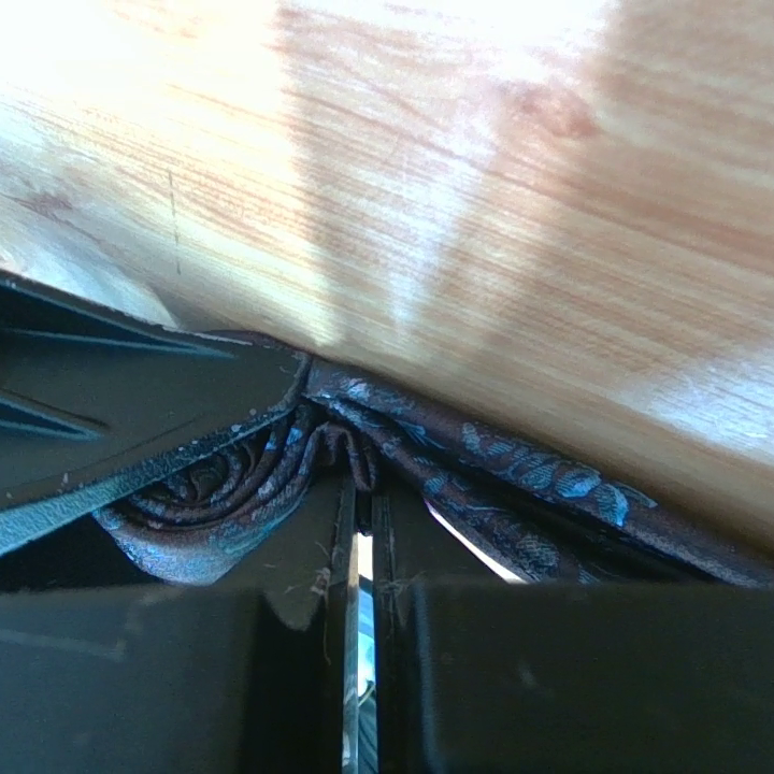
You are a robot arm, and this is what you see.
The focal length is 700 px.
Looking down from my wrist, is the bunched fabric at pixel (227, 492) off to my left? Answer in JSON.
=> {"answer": true}
